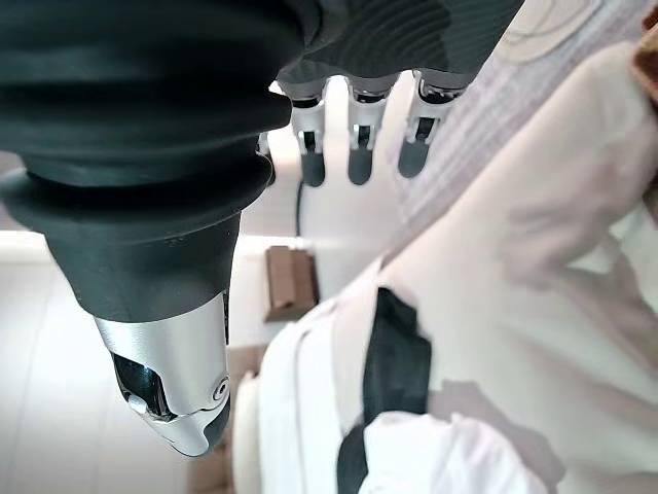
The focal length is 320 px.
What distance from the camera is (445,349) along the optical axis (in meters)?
0.431

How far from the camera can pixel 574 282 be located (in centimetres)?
36.9

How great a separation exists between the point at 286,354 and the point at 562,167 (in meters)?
1.009

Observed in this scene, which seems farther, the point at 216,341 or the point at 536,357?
the point at 536,357

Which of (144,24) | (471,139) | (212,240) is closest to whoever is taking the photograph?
(144,24)

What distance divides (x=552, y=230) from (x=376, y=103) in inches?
14.24

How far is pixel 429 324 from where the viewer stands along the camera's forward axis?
455 millimetres

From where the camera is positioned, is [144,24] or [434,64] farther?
[434,64]

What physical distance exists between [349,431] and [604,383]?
0.411m

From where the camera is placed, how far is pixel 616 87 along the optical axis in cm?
41.0

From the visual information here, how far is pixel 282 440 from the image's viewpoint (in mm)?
1143

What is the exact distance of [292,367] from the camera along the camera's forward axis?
112.6 centimetres

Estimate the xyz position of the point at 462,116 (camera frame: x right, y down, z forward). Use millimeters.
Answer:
(418, -420, 946)

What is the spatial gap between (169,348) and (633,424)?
44.6 cm

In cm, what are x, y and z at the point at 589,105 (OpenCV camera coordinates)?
(35.0, -20.2, 41.9)

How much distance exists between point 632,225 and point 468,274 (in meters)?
0.190

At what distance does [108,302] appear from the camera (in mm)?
57

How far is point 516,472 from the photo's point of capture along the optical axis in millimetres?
342

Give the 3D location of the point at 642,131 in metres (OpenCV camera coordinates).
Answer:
(0.392, -0.158, 0.389)

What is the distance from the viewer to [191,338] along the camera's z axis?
0.067 meters

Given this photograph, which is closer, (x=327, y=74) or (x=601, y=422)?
(x=327, y=74)

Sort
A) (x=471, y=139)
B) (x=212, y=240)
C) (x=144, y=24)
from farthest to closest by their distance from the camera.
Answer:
(x=471, y=139)
(x=212, y=240)
(x=144, y=24)

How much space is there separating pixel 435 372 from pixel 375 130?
0.378m
